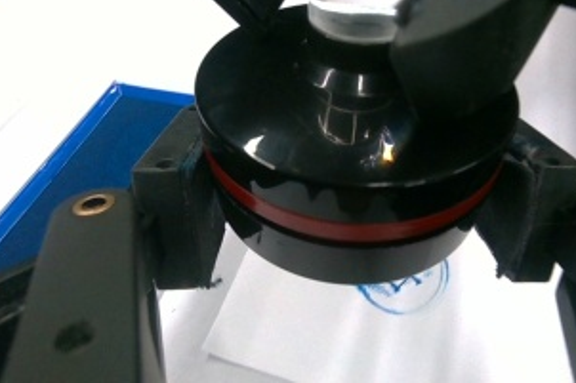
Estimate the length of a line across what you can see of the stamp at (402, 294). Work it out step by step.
Physical span ≈ 3.4 cm
Opposite edges: (370, 304), (446, 281)
Apparent span = √((446 - 370)² + (304 - 281)²) = 79 px
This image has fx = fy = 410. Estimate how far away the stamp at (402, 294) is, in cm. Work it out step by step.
Depth = focal length × physical span / apparent span = 410 × 3.4 / 79 = 17.6 cm
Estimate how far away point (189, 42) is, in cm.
29.8
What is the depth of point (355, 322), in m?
0.17
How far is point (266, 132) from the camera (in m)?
0.08
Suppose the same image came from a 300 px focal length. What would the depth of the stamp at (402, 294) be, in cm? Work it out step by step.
Depth = focal length × physical span / apparent span = 300 × 3.4 / 79 = 12.9 cm
